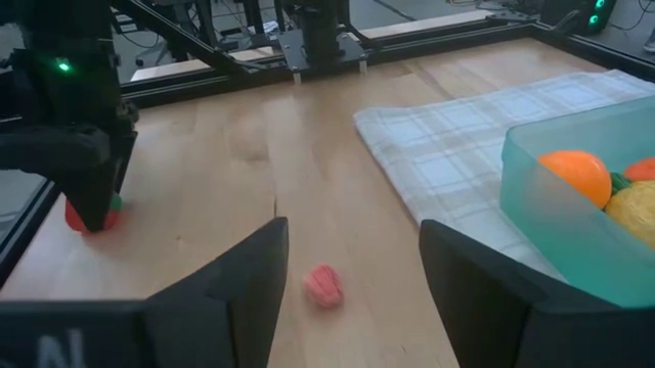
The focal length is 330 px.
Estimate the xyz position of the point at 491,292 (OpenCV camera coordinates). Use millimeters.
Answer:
(35, 23, 69)

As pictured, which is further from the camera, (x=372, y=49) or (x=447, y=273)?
(x=372, y=49)

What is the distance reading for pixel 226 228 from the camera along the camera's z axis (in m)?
0.296

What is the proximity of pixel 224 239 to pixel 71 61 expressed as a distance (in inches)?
7.17

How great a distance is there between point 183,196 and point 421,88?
1.113 feet

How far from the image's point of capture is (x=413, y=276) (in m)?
0.244

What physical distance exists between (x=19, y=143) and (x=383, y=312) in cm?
27.1

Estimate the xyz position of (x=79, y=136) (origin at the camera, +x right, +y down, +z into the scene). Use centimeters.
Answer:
(-17.1, -3.1, 22.7)

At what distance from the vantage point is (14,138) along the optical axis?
0.223 metres

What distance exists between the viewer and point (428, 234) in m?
0.100

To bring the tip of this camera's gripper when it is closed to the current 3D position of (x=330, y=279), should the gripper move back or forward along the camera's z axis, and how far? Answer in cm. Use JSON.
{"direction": "forward", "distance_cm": 12.2}

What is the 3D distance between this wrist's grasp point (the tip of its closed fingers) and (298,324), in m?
0.148

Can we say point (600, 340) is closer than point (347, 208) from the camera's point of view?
Yes

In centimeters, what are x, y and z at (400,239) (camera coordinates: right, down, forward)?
(6.0, 4.8, 26.9)

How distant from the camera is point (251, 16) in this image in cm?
324.1

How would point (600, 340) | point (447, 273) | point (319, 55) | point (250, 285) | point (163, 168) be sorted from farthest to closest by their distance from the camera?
1. point (319, 55)
2. point (163, 168)
3. point (447, 273)
4. point (250, 285)
5. point (600, 340)

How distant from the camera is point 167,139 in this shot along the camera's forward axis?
42.8 centimetres

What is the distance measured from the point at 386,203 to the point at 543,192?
12.4 centimetres

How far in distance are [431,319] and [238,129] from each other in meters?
0.319

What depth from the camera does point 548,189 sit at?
0.688ft

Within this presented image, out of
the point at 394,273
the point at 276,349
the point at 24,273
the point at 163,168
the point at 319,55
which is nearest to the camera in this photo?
the point at 276,349

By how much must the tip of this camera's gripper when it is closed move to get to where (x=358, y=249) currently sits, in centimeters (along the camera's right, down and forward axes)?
(1.5, 3.7, 15.6)

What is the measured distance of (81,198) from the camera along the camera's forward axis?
276 millimetres

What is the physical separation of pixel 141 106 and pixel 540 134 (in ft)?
1.695

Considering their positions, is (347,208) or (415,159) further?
(415,159)

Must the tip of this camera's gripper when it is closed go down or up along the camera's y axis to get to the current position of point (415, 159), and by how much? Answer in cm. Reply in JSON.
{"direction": "up", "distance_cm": 3.9}

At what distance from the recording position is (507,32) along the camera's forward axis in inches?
22.18
